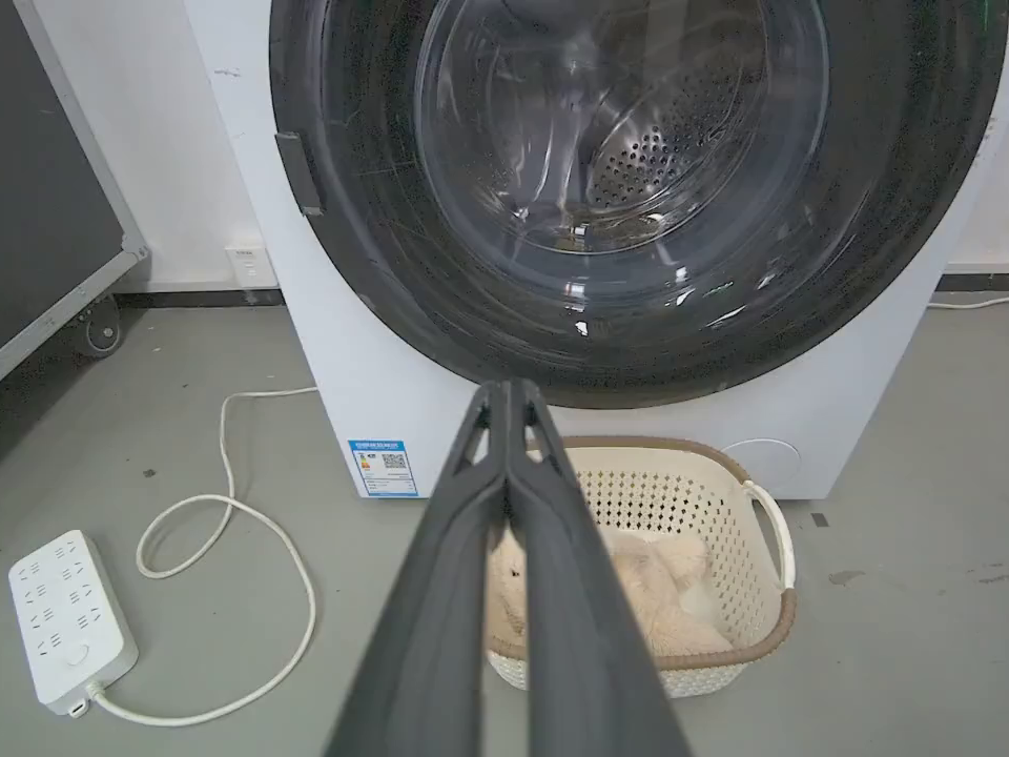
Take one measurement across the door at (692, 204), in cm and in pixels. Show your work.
Actual size ≈ 48.5 cm
Edges: (296, 204), (949, 204)
Apparent size = 949 − 296 = 653 px
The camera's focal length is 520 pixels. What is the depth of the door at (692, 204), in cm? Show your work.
Distance from the camera = focal length × actual size / apparent size = 520 × 48.5 / 653 = 38.6 cm
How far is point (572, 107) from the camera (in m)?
0.424
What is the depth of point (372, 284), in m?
0.444
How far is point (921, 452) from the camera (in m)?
0.738
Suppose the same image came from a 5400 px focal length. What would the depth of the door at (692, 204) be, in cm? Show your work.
Distance from the camera = focal length × actual size / apparent size = 5400 × 48.5 / 653 = 401.1 cm
